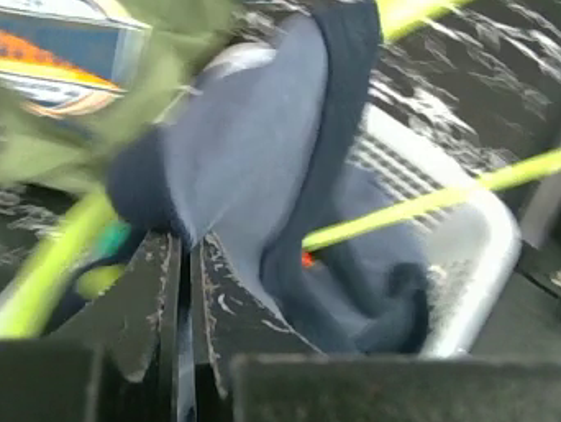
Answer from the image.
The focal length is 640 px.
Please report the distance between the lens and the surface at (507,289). 60.6cm.
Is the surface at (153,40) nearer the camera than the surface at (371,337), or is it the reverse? The surface at (371,337).
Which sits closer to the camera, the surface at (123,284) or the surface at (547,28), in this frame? The surface at (123,284).
